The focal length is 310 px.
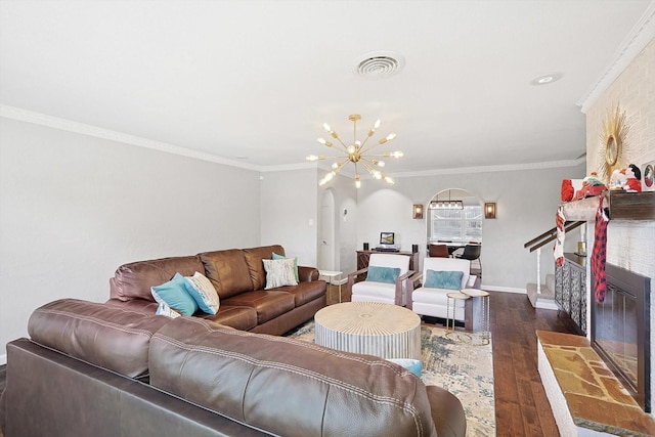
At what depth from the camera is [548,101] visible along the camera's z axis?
9.45 feet

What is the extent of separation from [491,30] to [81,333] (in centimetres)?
256

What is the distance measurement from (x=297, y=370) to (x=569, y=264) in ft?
14.8

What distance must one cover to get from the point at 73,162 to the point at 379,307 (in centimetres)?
370

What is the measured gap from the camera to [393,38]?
1.86 metres

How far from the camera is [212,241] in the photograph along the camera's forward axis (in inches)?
206

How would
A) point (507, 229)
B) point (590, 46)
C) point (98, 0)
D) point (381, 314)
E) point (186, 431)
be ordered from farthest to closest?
1. point (507, 229)
2. point (381, 314)
3. point (590, 46)
4. point (98, 0)
5. point (186, 431)

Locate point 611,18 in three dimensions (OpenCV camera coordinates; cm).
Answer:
(153, -108, 170)

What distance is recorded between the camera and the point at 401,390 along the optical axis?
2.60 ft

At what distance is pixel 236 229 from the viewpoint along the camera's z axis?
5.79 m

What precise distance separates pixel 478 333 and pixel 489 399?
147 centimetres

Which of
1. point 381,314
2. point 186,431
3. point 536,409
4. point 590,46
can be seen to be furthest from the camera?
point 381,314

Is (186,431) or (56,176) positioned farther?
(56,176)

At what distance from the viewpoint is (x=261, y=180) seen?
6449 mm

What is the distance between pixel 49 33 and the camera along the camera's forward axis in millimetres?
1822

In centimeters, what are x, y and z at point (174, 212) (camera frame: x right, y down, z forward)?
(-225, -9, 461)

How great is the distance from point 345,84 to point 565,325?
4.18 metres

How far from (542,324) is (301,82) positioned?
4297 mm

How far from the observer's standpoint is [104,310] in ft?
4.64

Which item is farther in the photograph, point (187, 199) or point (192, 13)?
point (187, 199)

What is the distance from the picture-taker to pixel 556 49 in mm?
1999

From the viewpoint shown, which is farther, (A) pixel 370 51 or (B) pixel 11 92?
(B) pixel 11 92

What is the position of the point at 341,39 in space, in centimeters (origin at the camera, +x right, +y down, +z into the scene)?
(8, -107, 187)
